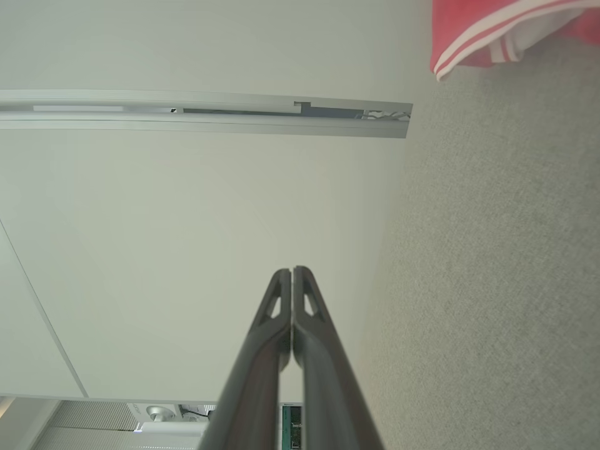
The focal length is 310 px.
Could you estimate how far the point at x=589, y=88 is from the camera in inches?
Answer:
5.7 inches
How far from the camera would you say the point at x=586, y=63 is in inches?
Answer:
5.8 inches
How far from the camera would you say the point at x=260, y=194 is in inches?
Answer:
29.5 inches
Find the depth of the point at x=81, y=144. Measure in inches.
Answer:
26.9 inches
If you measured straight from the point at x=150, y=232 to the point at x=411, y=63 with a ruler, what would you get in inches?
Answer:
28.0 inches
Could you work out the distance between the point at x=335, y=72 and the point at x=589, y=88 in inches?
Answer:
21.8 inches
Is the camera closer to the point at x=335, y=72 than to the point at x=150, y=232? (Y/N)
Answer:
Y
